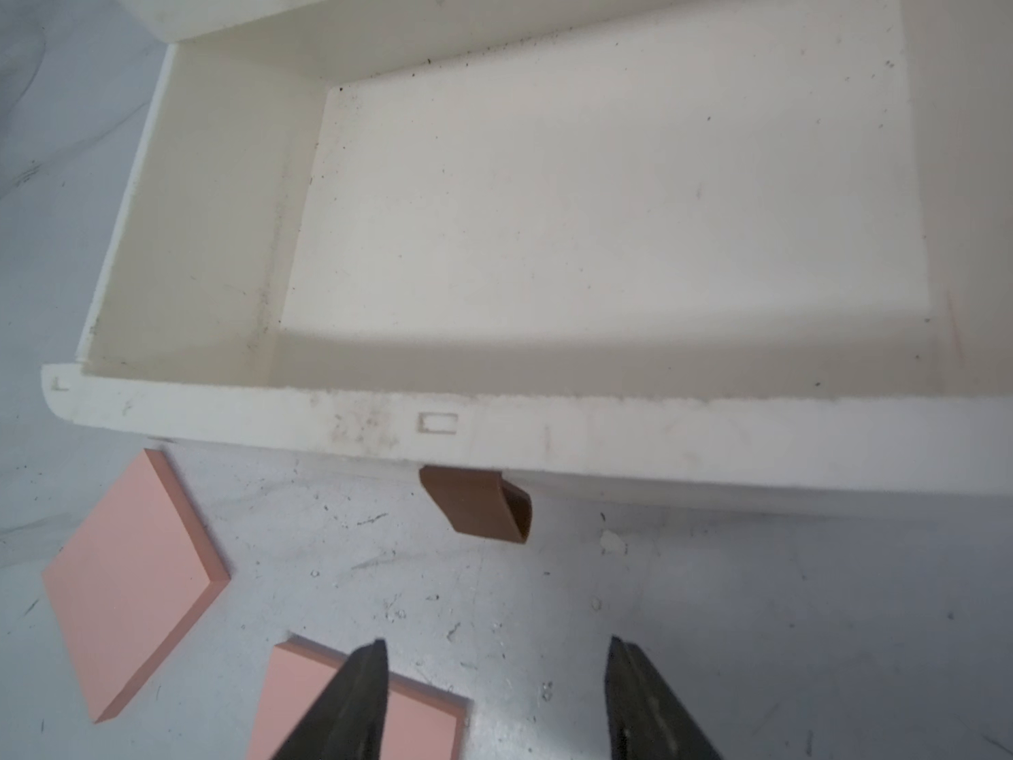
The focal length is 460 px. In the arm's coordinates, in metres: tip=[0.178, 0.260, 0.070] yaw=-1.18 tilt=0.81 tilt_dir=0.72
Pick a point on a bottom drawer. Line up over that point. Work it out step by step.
Bottom drawer: at (567, 418)
Where the gripper would land: (553, 630)
Offset right in the picture ≈ 0.019 m
Offset up in the picture ≈ 0.045 m
Picture right, in the arm's axes = (cos(yaw), sin(yaw)) = (cos(-1.18), sin(-1.18)) = (0.381, -0.925)
Picture up, in the arm's axes = (-sin(yaw), cos(yaw)) = (0.925, 0.381)
Move = offset right * picture right + offset up * picture up = 0.019 * (0.381, -0.925) + 0.045 * (0.925, 0.381) = (0.049, 0.000) m
Goal = tip + move = (0.178, 0.260) + (0.049, 0.000) = (0.227, 0.260) m
Length of the move = sqrt(0.049^2 + 0.000^2) = 0.049 m
Lined up to begin with (within 0.02 m)? 0.049 >= 0.02, so no
